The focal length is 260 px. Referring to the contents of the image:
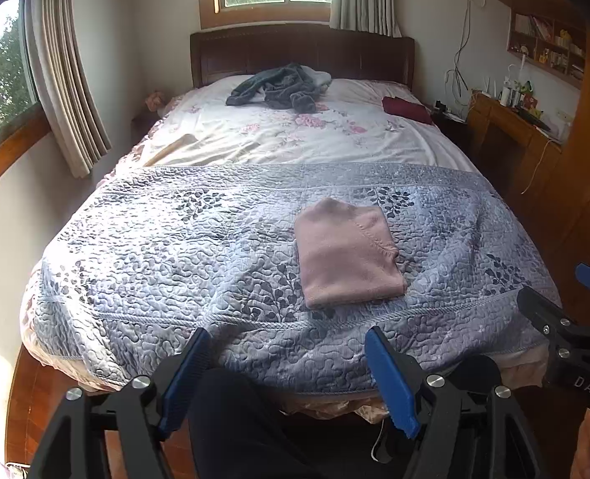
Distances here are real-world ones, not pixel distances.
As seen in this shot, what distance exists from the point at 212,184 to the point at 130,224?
30.7 centimetres

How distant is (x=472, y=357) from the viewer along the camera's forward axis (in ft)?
1.33

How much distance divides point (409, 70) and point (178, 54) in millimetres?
1938

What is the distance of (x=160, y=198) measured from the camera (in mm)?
761

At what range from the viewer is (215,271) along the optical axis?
1.854 ft

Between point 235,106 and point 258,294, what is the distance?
1.29 m

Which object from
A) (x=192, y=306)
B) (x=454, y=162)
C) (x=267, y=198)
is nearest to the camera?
(x=192, y=306)

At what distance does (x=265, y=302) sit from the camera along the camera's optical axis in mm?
508

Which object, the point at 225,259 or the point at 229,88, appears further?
the point at 229,88

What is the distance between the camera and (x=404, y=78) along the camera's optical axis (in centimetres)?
167.5

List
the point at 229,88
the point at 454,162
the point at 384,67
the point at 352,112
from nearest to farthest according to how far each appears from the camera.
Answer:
the point at 454,162 < the point at 352,112 < the point at 229,88 < the point at 384,67

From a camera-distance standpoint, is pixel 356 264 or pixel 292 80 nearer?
pixel 356 264

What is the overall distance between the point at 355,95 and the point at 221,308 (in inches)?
63.62

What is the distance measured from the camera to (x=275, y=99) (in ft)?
4.40

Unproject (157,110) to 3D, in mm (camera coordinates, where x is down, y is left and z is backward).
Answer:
(-1095, 1115, -1699)

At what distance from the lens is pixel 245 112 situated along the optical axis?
130.4cm

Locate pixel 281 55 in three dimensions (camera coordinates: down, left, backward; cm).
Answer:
(-145.7, 9.0, -162.7)

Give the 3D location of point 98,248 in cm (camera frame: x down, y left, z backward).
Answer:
(1.3, 57.0, -58.0)

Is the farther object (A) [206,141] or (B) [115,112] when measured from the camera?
(B) [115,112]

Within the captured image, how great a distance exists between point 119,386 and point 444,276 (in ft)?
2.53

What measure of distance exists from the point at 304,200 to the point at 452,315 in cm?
52.8

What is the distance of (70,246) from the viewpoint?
1.853 ft

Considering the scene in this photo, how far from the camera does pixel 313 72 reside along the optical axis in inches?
62.53
